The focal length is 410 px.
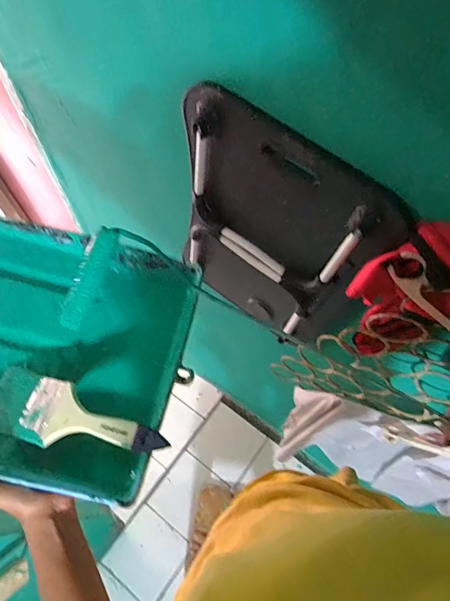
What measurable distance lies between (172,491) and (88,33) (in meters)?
1.940

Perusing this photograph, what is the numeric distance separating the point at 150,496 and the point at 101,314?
1.773 metres

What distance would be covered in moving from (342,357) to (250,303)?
0.275 m

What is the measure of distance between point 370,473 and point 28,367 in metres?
1.190

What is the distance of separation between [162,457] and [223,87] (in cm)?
188.9

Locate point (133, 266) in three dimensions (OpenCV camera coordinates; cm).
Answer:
(-12.2, -4.5, 54.6)

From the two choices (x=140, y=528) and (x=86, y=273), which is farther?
(x=140, y=528)

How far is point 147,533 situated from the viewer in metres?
1.947

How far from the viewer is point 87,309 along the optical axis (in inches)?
20.97

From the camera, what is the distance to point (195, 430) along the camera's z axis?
2.156 meters

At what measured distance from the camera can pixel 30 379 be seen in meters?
0.497

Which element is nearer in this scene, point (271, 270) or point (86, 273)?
point (86, 273)

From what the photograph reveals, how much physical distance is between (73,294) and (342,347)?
0.529 m

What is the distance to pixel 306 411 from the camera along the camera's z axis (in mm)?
1174

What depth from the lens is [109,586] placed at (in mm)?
1844

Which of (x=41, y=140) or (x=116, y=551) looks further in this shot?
(x=116, y=551)

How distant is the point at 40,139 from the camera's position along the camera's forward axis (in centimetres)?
114.2

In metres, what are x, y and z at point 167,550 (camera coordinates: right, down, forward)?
(-0.273, 1.179, 1.927)

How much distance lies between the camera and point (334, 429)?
129.1cm

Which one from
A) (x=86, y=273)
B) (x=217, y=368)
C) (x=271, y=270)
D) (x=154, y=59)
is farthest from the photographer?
(x=217, y=368)

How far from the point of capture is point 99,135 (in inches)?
38.06

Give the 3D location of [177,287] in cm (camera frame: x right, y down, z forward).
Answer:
(-6.3, -1.6, 53.2)

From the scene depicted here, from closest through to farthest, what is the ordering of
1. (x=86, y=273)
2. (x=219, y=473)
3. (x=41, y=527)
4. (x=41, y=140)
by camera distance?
(x=41, y=527) → (x=86, y=273) → (x=41, y=140) → (x=219, y=473)
